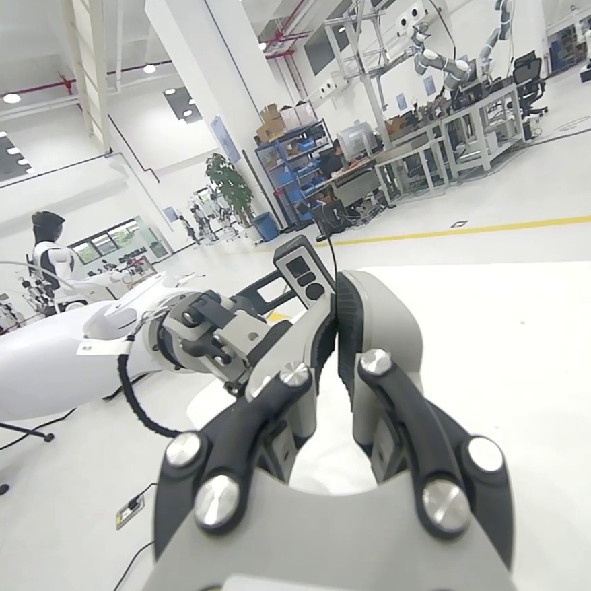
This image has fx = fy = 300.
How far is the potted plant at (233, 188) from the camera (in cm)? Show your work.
True size: about 133.7 cm
Edges: (210, 157), (253, 215)
Apparent size = sqrt((253 - 210)^2 + (215 - 157)^2) = 72 px
Depth = focal length * true size / apparent size = 300 * 133.7 / 72 = 557.1 cm
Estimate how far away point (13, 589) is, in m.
1.26
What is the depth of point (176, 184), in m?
7.08
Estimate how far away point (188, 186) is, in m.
7.19
